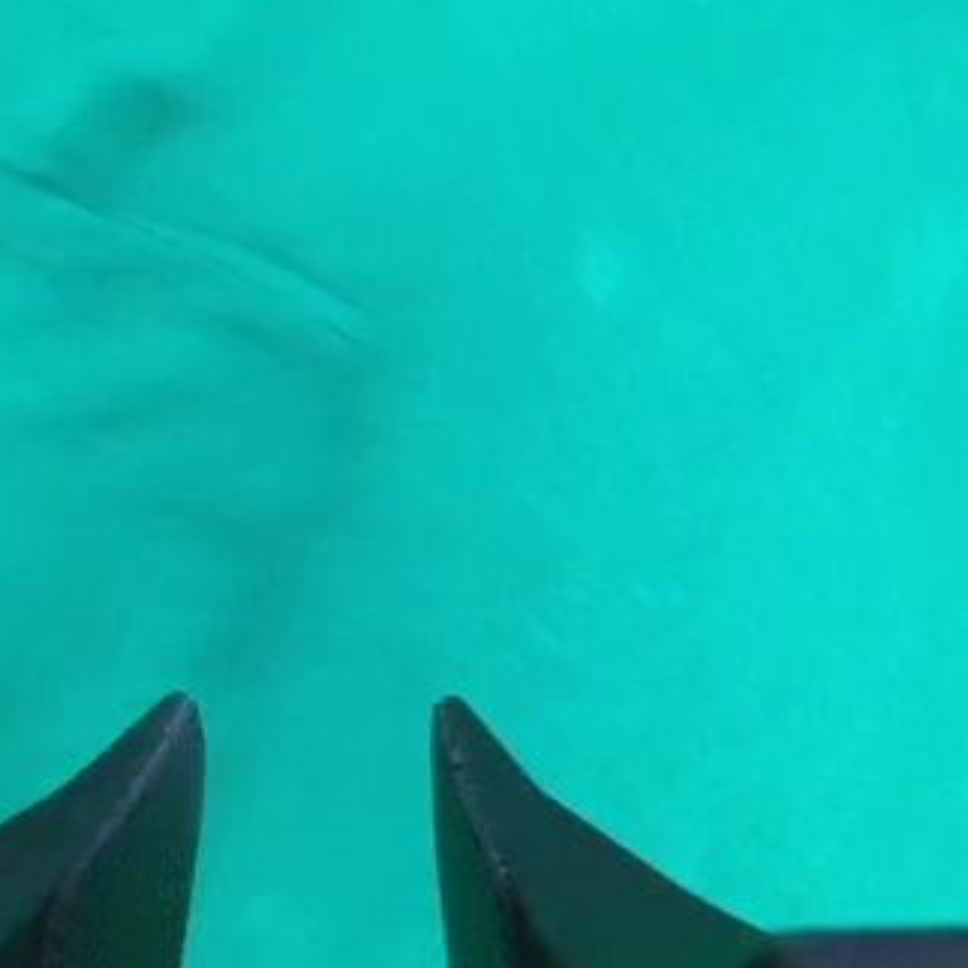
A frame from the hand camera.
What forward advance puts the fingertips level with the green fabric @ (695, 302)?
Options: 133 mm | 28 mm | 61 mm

133 mm

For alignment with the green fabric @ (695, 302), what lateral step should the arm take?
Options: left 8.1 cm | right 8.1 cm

right 8.1 cm

